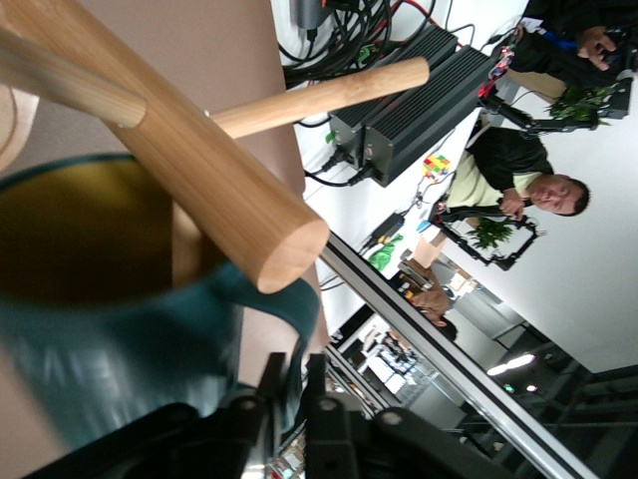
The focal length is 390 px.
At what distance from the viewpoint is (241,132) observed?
124mm

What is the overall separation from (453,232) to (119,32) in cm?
152.7

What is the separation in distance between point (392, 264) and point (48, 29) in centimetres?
162.9

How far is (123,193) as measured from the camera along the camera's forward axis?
0.140m

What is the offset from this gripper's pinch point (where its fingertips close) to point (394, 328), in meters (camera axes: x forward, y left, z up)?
(0.458, -0.127, -0.075)

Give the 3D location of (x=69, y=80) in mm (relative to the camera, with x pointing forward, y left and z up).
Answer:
(84, 55, 36)

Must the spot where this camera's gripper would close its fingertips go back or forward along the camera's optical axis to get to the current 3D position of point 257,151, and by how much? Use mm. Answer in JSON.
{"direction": "forward", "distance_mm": 360}

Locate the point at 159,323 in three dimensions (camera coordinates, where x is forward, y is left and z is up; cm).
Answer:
(11.7, 4.9, -2.4)

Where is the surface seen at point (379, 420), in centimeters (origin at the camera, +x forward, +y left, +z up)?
(11.1, -1.6, -5.1)

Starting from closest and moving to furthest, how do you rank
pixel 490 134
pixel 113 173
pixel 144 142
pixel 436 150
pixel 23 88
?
pixel 23 88
pixel 144 142
pixel 113 173
pixel 436 150
pixel 490 134

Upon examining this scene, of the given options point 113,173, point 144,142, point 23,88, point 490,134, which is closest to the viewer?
point 23,88

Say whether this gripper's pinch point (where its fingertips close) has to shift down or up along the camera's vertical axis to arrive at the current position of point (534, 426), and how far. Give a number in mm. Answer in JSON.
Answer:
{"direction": "down", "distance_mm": 186}

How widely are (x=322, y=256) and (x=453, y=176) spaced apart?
941 mm

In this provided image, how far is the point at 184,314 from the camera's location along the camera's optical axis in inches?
4.62

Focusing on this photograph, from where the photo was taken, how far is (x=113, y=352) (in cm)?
11.7

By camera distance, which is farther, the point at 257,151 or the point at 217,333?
the point at 257,151

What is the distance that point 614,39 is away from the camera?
132.1cm

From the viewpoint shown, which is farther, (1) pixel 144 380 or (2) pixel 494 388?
(2) pixel 494 388

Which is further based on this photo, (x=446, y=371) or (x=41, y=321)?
(x=446, y=371)

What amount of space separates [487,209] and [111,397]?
207.7 centimetres

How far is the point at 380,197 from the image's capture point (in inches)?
41.02

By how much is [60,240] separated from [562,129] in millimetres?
1187

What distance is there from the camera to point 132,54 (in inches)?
4.77

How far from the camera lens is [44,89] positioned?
8.0 cm

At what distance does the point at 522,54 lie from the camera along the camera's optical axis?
4.693 feet

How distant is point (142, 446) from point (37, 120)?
314 millimetres

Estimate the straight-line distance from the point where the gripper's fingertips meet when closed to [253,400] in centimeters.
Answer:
4.6
